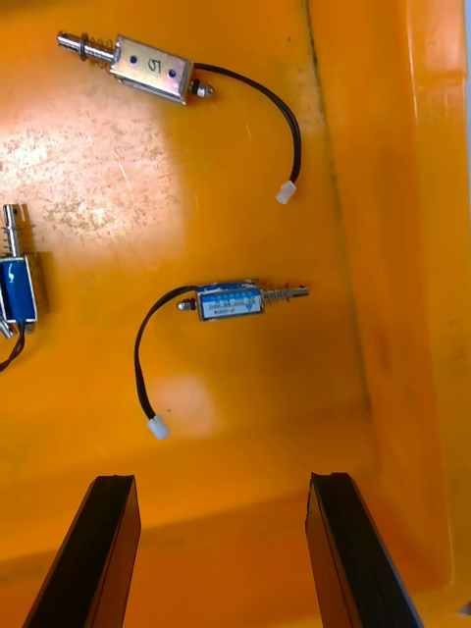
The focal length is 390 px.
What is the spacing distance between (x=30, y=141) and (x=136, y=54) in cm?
6.0

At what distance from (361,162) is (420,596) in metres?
0.188

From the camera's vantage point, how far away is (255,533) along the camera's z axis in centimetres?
21.6

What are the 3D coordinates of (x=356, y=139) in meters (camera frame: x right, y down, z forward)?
(0.050, -0.063, 0.148)

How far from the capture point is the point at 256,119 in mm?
168

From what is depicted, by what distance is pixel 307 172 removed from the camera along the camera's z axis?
0.175m

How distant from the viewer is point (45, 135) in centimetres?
16.6

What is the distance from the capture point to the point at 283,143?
171mm

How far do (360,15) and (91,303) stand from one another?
0.157m

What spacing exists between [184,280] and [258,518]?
0.147m

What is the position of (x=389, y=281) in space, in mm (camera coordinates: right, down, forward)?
(65, -9, 153)

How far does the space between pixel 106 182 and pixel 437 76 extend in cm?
13.1

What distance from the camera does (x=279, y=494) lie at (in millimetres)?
228

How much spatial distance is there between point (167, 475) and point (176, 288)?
111 millimetres

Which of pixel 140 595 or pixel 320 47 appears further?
pixel 140 595

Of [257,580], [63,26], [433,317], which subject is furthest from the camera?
[257,580]

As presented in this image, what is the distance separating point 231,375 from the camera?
204 mm

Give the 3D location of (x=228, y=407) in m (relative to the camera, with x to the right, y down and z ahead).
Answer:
(0.001, 0.056, 0.209)

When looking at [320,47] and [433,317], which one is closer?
[433,317]

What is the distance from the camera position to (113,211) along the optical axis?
177 millimetres

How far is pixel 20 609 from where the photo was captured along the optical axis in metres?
0.208

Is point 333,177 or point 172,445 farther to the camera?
point 172,445

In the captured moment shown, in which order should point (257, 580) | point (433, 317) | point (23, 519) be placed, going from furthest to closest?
1. point (23, 519)
2. point (257, 580)
3. point (433, 317)
